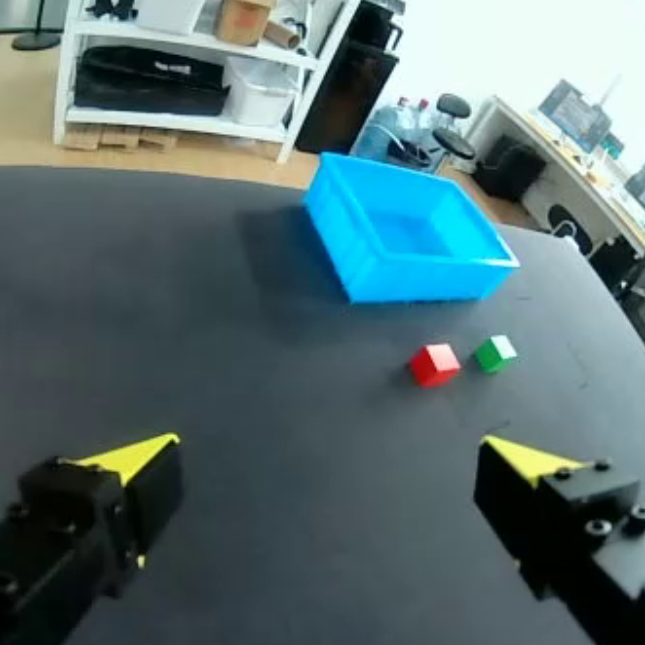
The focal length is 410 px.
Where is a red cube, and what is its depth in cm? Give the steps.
Position in the image: (433, 365)
Edge pixels: (411, 375), (455, 354)
Size in the image = √((455 - 411)² + (375 - 354)²) = 49 px
Actual size ≈ 4.6 cm
Depth = focal length · actual size / size in the image = 410 · 4.6 / 49 = 38.5 cm
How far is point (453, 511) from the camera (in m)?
0.290
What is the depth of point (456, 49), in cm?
218.2
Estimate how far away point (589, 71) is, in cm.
247.3
